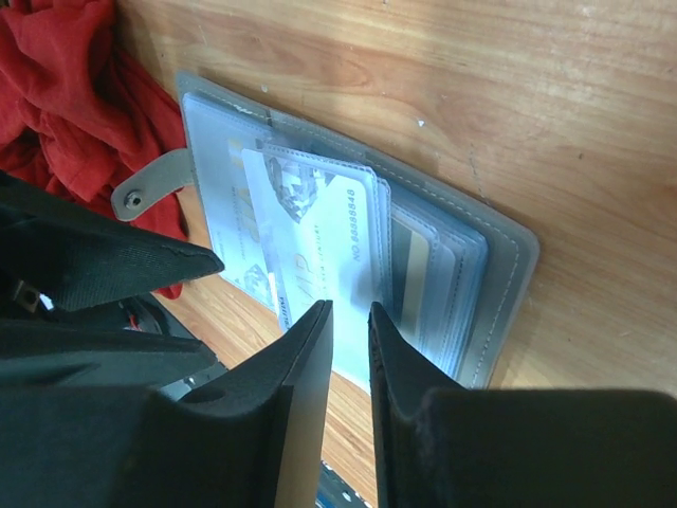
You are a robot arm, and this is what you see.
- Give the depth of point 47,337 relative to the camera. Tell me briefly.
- Along the camera's viewing axis, point 47,337 is 14.3 cm out.
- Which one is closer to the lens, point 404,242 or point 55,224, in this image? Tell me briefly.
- Of point 404,242 and point 55,224, nearest the camera position is point 404,242.
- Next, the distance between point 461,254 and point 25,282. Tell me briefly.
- Taking depth into account, point 461,254 and point 25,282 are 17.0 cm apart.
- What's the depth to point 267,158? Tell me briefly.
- The range from the camera to point 267,158 is 15.3 cm.
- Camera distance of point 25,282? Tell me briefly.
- Point 25,282 appears at a camera distance of 18.5 cm.
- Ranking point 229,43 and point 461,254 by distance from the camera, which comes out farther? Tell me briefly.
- Of point 229,43 and point 461,254, the camera is farther from point 229,43.
